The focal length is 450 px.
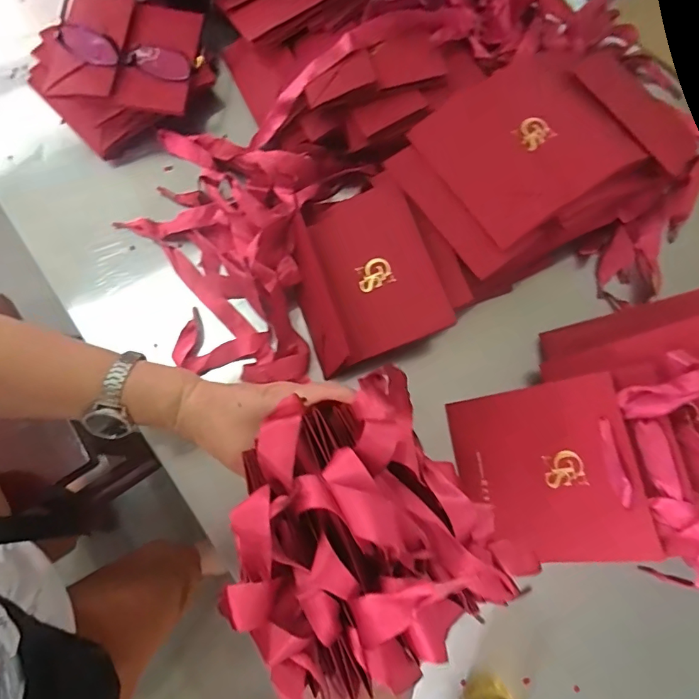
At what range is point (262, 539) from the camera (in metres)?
0.243

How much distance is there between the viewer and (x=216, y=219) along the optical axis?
45.4 centimetres

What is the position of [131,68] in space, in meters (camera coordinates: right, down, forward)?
(-0.224, -0.289, 0.467)

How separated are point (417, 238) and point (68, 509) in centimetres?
91.2

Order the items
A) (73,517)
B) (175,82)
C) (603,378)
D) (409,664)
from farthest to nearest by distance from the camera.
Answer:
(73,517), (175,82), (603,378), (409,664)

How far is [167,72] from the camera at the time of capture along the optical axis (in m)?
0.473

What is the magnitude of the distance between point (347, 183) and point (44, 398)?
1.122 feet

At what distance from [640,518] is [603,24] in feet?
1.834

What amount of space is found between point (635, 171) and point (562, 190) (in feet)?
0.290

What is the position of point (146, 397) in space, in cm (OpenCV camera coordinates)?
(-14.2, 3.4, 31.9)

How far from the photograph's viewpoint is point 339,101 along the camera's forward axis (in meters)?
0.445

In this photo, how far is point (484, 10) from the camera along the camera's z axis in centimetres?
48.5

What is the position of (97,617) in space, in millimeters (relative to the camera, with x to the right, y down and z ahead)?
(-330, 350, 593)

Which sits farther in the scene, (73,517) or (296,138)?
(73,517)

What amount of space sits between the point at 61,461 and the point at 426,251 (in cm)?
61.8

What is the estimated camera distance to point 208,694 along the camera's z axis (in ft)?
3.357

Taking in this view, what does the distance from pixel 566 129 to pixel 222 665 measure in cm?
121.6

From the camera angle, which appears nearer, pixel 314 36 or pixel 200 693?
pixel 314 36

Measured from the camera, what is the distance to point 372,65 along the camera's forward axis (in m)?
0.467

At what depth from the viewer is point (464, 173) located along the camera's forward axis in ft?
1.331

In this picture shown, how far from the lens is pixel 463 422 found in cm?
41.8

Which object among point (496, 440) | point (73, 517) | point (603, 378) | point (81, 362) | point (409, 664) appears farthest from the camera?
point (73, 517)
